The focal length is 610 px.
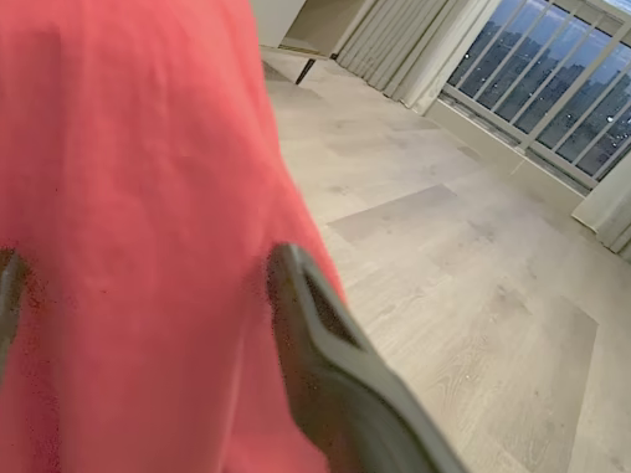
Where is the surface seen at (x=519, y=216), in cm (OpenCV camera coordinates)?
(84.4, -9.7, 300.5)

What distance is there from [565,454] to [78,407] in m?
1.488

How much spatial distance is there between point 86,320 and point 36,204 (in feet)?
0.081

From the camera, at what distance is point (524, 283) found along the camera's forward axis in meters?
2.240

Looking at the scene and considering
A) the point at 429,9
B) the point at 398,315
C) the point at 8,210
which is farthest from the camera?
the point at 429,9

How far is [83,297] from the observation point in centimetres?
11.4

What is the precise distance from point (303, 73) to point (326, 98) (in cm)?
15.0

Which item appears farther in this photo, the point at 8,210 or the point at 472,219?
the point at 472,219

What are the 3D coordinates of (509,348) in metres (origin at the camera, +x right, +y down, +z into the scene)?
(0.456, 0.268, 1.749)

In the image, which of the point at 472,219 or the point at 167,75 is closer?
the point at 167,75

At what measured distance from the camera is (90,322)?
11.6 cm

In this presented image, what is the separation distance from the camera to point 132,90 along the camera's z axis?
113mm

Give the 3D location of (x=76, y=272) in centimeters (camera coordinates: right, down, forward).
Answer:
(-4.4, 0.8, 11.3)

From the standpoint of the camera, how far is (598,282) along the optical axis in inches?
111.24

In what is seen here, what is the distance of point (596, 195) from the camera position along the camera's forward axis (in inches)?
141.72

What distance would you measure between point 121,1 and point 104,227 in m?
0.046

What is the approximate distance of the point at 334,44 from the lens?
106.10 inches

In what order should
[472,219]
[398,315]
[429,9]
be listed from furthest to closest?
[429,9] → [472,219] → [398,315]

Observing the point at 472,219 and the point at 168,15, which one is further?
the point at 472,219

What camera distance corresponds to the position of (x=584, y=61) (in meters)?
3.690

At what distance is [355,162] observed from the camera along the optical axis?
7.582 feet

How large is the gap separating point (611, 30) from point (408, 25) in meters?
1.000

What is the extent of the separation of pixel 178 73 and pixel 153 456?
0.079 m
